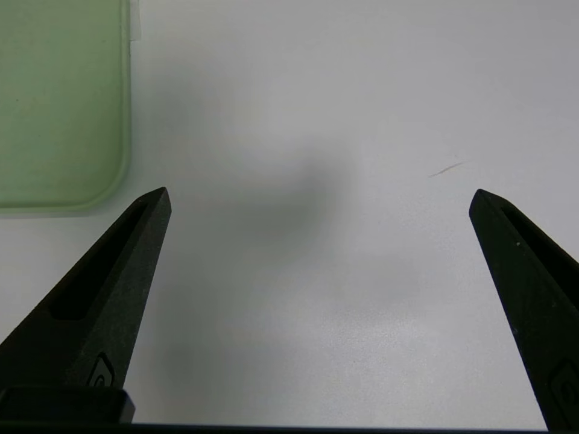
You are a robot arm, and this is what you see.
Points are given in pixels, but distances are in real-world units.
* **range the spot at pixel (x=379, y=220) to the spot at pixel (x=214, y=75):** 14.0 centimeters
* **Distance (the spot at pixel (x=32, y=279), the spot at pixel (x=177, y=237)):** 9.5 centimeters
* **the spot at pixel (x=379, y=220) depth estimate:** 24.7 centimeters
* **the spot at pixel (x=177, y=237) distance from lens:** 24.4 centimeters
